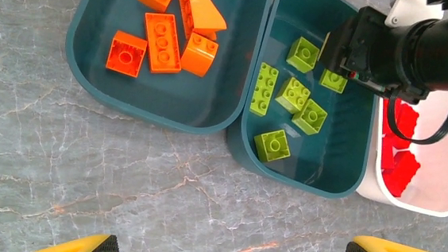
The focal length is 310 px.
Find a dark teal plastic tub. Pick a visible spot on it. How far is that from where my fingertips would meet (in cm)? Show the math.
Where the fingertips would meet: pixel (232, 250), depth: about 9.4 cm
Dark teal plastic tub: pixel (183, 102), depth: about 34.5 cm
Ahead = object depth - fingertip depth = 34.5 - 9.4 = 25.1 cm
Right of the fingertips: about -5.1 cm
Down from the fingertips: about -7.1 cm
Distance = sqrt(ahead^2 + right^2 + down^2) = sqrt(25.1^2 + (-5.1)^2 + (-7.1)^2) = 26.6 cm
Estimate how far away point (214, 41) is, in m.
0.366
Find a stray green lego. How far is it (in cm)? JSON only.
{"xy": [268, 76], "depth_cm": 38.6}
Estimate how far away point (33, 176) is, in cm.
27.9
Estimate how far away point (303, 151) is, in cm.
40.1
